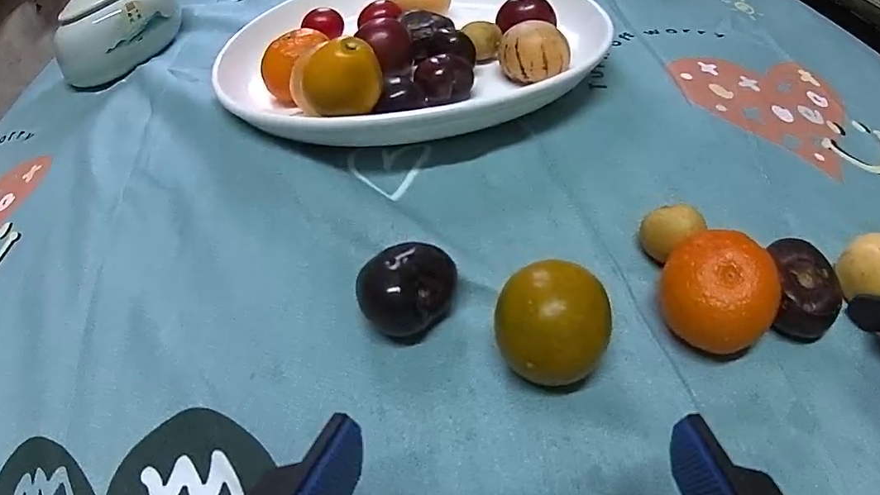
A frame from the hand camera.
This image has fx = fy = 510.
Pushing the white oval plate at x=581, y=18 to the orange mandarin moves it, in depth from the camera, closer
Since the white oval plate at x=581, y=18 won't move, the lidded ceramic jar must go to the right in the image to meet it.
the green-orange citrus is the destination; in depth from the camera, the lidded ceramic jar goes closer
